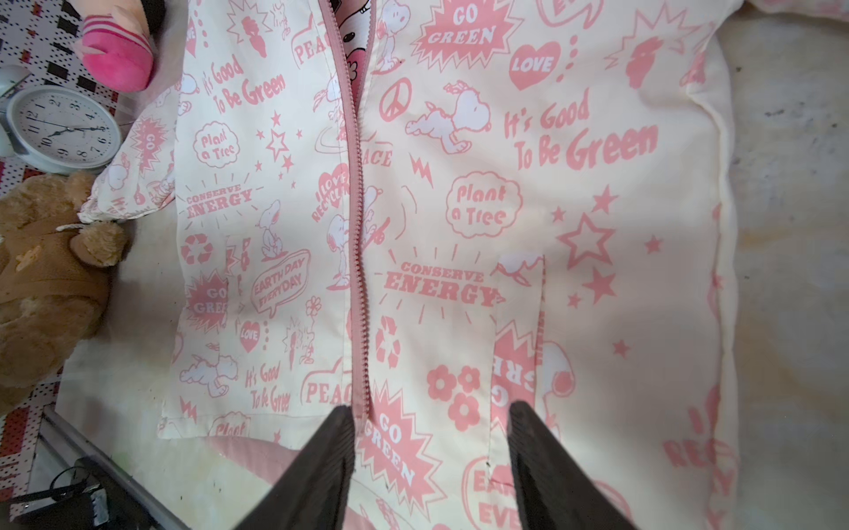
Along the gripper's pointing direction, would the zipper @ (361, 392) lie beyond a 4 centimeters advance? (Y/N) Y
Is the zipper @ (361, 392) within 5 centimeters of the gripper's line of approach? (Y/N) N
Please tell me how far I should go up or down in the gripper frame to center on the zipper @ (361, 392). down by 6.9 centimeters
